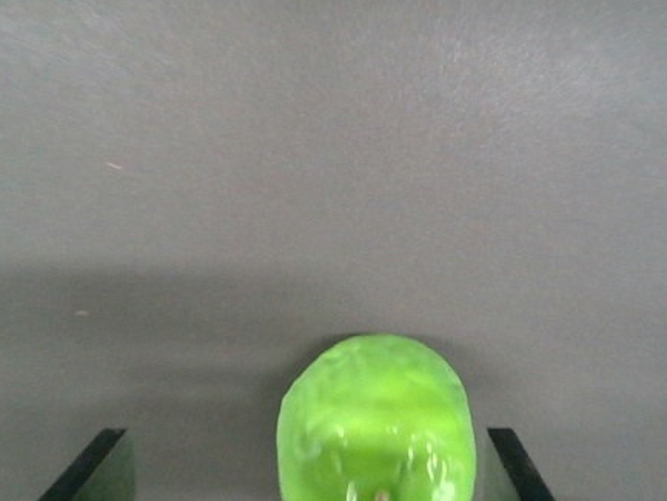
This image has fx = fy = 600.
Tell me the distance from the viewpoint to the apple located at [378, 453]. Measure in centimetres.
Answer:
18
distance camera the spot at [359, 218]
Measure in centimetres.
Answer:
25
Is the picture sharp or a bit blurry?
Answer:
A bit soft and grainy
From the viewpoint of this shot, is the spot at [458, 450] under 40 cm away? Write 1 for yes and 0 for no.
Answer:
1
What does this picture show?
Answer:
A shiny green object that looks like an apple or a pepper sits on a plain grey surface, with the dark tips of a gripper on either side of it.
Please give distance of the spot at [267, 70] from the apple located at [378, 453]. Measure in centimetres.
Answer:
15
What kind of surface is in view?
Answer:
A plain, smooth grey surface
